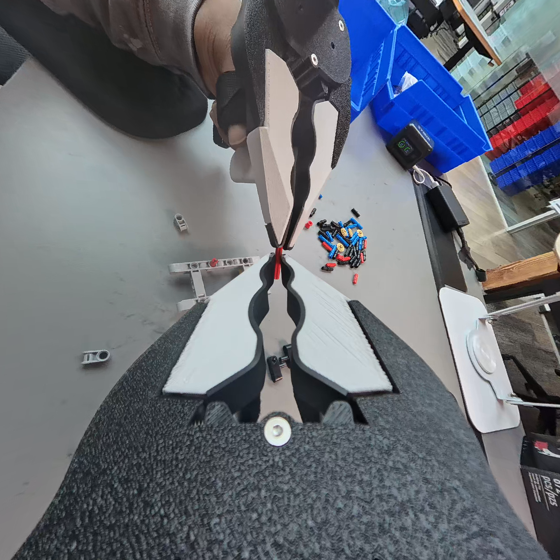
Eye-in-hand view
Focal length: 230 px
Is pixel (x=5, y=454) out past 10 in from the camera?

no

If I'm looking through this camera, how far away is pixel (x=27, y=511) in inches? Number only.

5.0

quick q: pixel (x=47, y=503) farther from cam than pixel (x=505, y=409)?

no

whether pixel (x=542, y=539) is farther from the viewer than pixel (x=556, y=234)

no

